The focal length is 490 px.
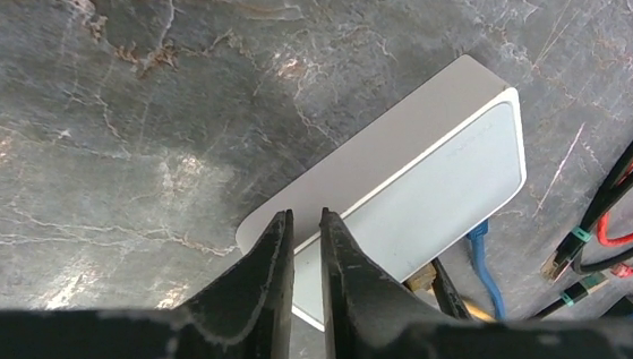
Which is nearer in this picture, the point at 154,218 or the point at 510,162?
the point at 154,218

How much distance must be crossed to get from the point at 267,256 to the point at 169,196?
5.2 centimetres

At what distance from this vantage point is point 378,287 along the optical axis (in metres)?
0.088

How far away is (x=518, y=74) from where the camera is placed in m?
0.187

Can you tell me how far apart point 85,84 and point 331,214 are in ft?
0.230

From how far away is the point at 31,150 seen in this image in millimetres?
113

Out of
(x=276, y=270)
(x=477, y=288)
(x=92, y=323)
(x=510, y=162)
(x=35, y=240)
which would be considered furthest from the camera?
(x=477, y=288)

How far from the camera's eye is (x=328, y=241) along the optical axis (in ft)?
0.379

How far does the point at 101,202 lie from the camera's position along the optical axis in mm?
132

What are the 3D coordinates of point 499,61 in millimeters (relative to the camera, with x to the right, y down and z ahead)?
(67, -43, 177)

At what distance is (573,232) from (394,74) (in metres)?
0.224

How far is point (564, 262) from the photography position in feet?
1.053

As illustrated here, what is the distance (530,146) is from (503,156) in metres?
0.068

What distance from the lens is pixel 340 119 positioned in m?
0.156

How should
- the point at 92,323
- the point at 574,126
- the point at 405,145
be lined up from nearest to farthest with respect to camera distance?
the point at 92,323 < the point at 405,145 < the point at 574,126

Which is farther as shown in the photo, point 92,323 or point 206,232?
point 206,232

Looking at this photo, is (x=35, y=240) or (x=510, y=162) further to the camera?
(x=510, y=162)

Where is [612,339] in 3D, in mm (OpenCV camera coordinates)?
(20, 11, 33)

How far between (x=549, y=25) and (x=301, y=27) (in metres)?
0.104

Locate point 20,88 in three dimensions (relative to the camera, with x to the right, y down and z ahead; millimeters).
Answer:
(-63, -19, 102)

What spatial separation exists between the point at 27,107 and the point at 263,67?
56 millimetres

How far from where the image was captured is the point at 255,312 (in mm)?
75

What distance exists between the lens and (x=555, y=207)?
0.991 feet
